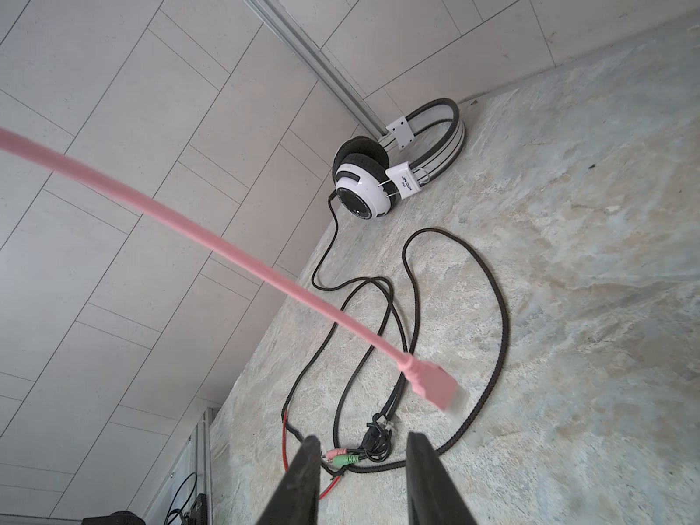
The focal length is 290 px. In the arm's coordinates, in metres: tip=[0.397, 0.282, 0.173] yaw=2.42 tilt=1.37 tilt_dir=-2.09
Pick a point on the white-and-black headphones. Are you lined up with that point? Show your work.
White-and-black headphones: at (371, 184)
Spot straight below the gripper: (548, 524)
Gap right in the image ≈ -0.055 m
Gap up in the image ≈ 0.367 m
Image right, in the arm's axes = (cos(yaw), sin(yaw)) = (cos(2.42), sin(2.42)) = (-0.751, 0.661)
Image up, in the arm's axes = (-sin(yaw), cos(yaw)) = (-0.661, -0.751)
Move = gap right × image right + gap up × image up = -0.055 × (-0.751, 0.661) + 0.367 × (-0.661, -0.751) = (-0.201, -0.312) m
Target = tip + move = (0.397, 0.282) + (-0.201, -0.312) = (0.196, -0.030) m
Distance to move = √((-0.201)² + (-0.312)²) = 0.371 m
Lined up (within 0.02 m)? 0.371 ≥ 0.02, so no
